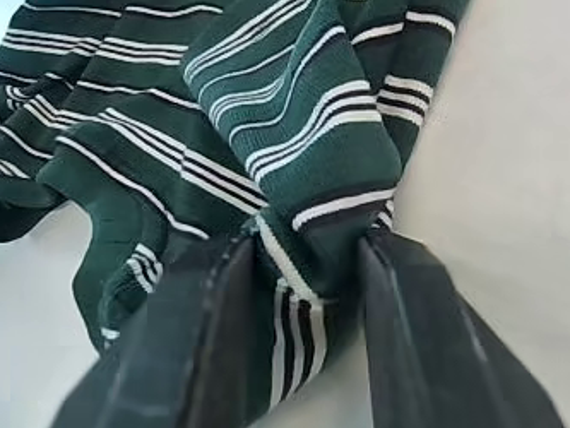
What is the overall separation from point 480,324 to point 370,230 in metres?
0.034

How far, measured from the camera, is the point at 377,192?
10.2 cm

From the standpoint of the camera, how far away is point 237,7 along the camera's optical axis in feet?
0.556

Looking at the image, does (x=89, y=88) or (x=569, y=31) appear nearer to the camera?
(x=569, y=31)

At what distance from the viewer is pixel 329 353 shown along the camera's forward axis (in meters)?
0.108

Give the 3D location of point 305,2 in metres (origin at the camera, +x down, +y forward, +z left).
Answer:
(-0.060, 0.150, -0.006)

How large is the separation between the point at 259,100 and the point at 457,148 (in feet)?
0.164

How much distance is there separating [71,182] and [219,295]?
0.485ft

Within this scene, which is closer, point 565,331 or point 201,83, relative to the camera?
point 565,331

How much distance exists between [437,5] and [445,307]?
82 mm

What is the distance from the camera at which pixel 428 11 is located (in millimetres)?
123

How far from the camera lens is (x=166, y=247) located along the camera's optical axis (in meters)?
0.156

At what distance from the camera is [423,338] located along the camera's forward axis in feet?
0.210

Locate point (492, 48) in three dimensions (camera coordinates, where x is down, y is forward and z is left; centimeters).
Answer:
(-3.8, 12.1, -4.8)

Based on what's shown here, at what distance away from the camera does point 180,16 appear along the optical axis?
0.208m

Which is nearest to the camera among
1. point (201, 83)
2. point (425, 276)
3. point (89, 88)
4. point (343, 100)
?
point (425, 276)

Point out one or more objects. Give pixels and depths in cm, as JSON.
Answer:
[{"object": "T-shirt", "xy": [308, 271], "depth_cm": 10.0}]

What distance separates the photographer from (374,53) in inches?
4.77
